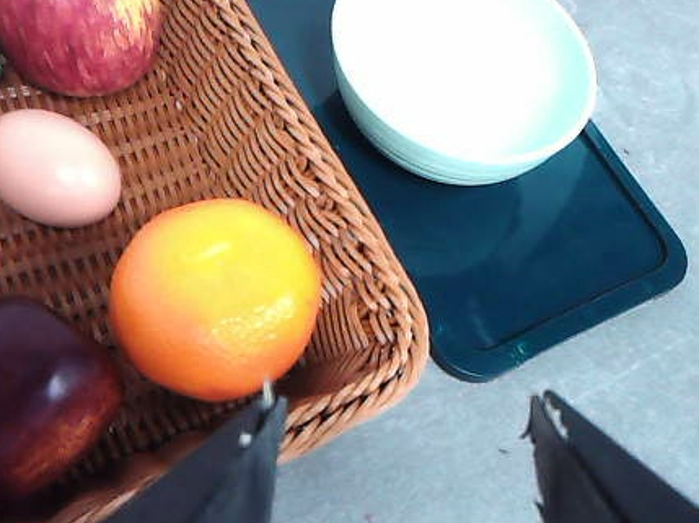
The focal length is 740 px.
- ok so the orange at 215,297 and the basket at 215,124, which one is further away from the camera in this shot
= basket
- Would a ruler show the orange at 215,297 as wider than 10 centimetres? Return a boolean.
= false
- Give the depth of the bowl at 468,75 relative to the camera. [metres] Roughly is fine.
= 0.43
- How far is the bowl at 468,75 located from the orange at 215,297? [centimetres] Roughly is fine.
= 22
